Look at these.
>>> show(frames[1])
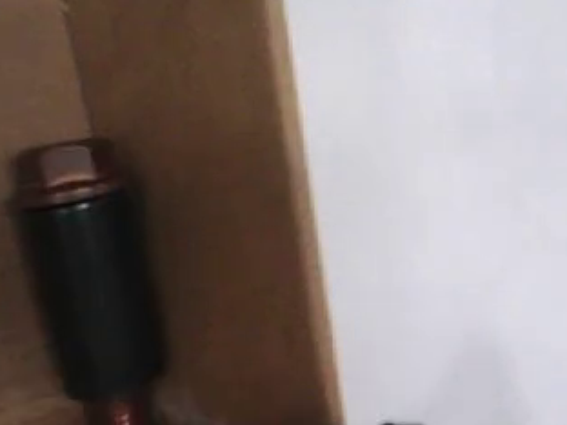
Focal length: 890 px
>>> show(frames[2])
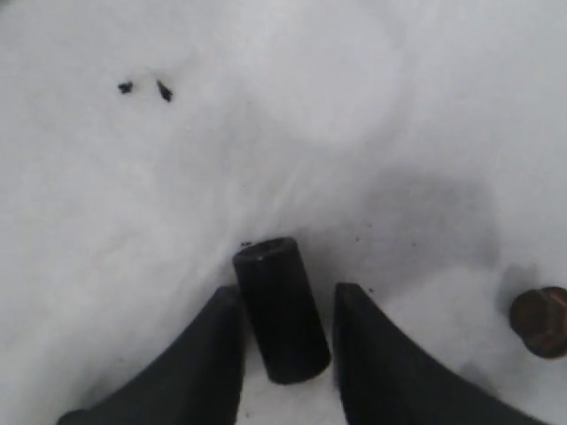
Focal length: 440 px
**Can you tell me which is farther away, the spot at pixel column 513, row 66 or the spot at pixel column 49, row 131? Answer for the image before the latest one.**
The spot at pixel column 513, row 66

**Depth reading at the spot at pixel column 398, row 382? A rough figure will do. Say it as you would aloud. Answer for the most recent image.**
Seventy-one millimetres

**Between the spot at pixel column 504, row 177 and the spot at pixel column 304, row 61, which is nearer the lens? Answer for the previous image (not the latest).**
The spot at pixel column 304, row 61

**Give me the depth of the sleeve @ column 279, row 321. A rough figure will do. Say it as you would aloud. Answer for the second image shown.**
One hundred twelve millimetres

